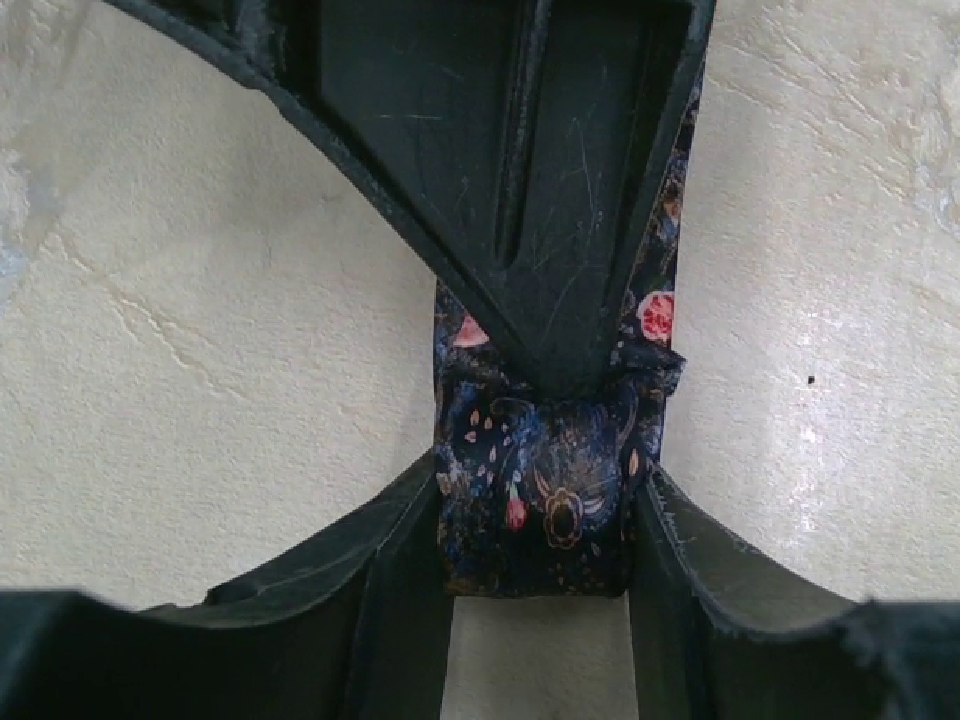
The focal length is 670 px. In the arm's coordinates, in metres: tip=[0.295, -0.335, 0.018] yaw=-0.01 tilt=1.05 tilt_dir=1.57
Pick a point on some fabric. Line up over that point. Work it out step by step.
Fabric: at (543, 459)
Going straight down, the gripper lands at: (544, 460)
Error right in the image ≈ 0.001 m
Error up in the image ≈ -0.002 m
Image right, in the arm's axes = (cos(yaw), sin(yaw)) = (cos(-0.01), sin(-0.01)) = (1.000, -0.010)
Image up, in the arm's axes = (-sin(yaw), cos(yaw)) = (0.010, 1.000)
Move = error right × image right + error up × image up = 0.001 × (1.000, -0.010) + (-0.002) × (0.010, 1.000) = (0.001, -0.002) m
Goal = tip + move = (0.295, -0.335) + (0.001, -0.002) = (0.296, -0.337) m
Length of the move = √(0.001² + (-0.002)²) = 0.002 m
Already lined up (within 0.02 m)? 0.002 < 0.02, so yes
